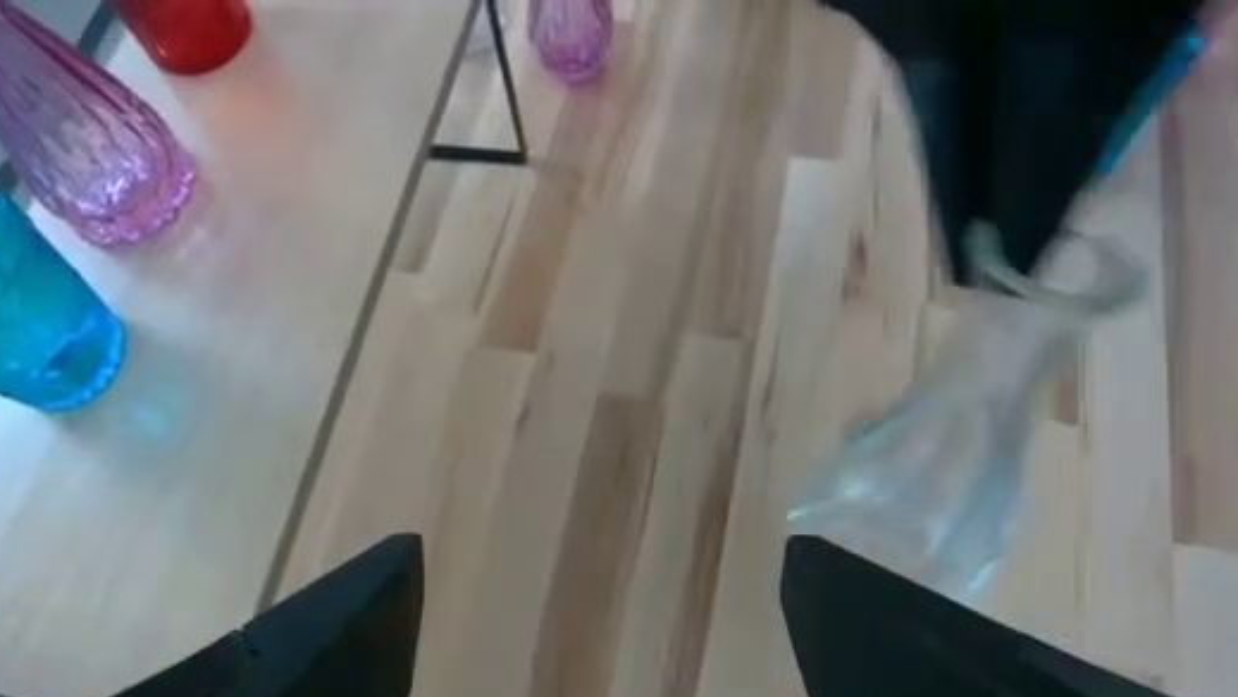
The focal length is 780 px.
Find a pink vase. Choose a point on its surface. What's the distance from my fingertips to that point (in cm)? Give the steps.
Where the fingertips would meet: pixel (615, 572), depth: about 11.0 cm
Pink vase: pixel (101, 163), depth: about 34.2 cm
Ahead = object depth - fingertip depth = 34.2 - 11.0 = 23.2 cm
Right of the fingertips: about -20.8 cm
Down from the fingertips: about -14.1 cm
Distance = sqrt(ahead^2 + right^2 + down^2) = sqrt(23.2^2 + (-20.8)^2 + (-14.1)^2) = 34.2 cm
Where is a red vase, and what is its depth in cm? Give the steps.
Location: (192, 34)
Edges: (137, 36), (246, 36)
Span in pixels = 246 - 137 = 109 px
True span: about 5.4 cm
Depth = focal length * true span / span in pixels = 780 * 5.4 / 109 = 38.6 cm
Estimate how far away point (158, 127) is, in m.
0.361
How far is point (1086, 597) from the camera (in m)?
0.389
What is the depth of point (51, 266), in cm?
30.7
